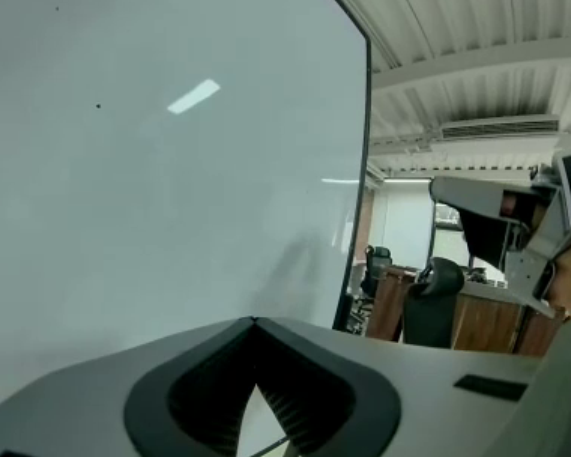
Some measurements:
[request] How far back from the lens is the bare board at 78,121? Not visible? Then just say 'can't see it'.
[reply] around 0.113 metres
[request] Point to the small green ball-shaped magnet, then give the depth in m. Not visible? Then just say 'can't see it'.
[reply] can't see it
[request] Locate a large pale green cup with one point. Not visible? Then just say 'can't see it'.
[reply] can't see it
